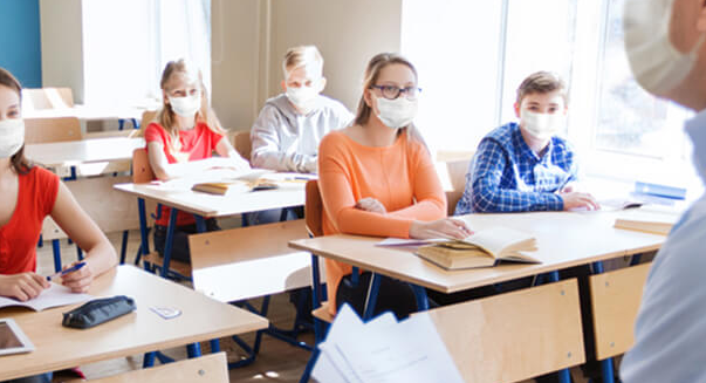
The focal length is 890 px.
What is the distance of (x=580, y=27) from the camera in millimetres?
3915

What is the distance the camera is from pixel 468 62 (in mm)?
4418

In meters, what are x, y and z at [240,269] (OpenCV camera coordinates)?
(-0.40, 0.28, 3.12)

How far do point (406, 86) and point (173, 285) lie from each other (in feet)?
4.24

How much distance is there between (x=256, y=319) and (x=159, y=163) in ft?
6.74

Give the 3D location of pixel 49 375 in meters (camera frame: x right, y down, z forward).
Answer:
(-0.73, 0.44, 2.06)

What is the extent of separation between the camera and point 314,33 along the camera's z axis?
4.84 m

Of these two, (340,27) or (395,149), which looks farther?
(340,27)

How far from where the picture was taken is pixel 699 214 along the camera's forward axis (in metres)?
0.79

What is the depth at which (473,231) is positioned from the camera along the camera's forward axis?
9.41 ft

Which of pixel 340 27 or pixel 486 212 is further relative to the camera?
pixel 340 27

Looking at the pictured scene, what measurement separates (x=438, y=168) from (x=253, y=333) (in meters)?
1.11

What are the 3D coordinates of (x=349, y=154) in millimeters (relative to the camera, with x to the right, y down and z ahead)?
(-17, -132, 3160)

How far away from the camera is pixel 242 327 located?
192cm

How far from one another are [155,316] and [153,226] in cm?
215

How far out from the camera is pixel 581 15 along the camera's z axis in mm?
3907

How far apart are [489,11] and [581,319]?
7.23ft

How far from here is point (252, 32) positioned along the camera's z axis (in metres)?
5.15

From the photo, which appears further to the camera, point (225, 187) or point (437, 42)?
point (437, 42)

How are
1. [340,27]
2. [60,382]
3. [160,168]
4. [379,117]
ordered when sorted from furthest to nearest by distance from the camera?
[340,27] → [160,168] → [379,117] → [60,382]

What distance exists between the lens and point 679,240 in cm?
80

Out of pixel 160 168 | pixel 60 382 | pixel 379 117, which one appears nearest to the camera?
pixel 60 382

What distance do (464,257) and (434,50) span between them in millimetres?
2131
